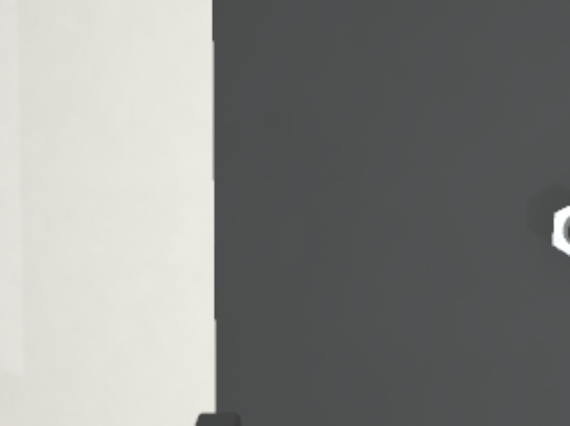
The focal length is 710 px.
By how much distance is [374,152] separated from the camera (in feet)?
1.288

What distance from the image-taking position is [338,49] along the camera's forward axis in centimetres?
41.0

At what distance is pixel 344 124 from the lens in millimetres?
404

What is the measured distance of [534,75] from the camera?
34.9 centimetres

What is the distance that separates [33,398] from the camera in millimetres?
1500

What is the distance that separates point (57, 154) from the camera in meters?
1.502

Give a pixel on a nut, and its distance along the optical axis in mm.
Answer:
[562, 231], 321 mm

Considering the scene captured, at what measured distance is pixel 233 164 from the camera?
44.3 cm

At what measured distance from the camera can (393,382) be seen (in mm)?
375
